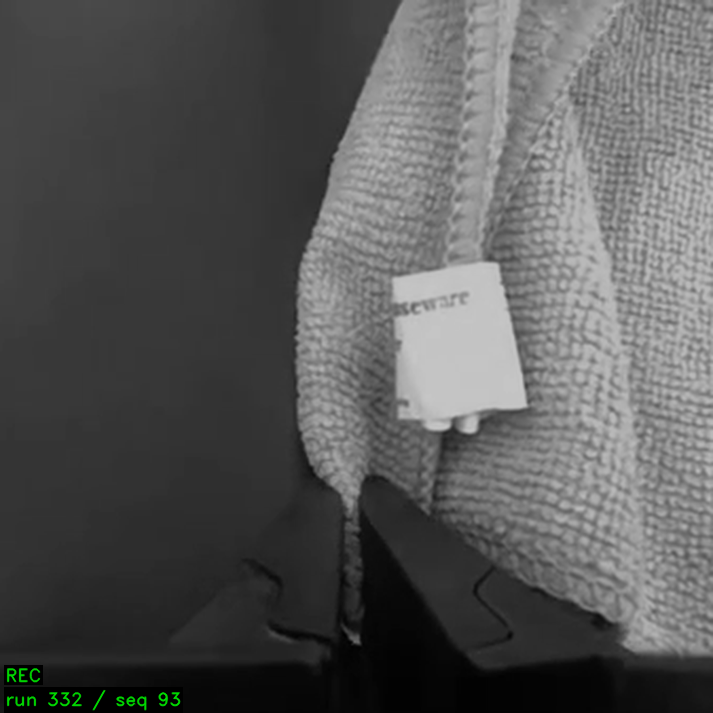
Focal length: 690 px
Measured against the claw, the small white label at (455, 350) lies right.
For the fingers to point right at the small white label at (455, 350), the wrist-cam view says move up.
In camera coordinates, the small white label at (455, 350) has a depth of 4.0 inches.
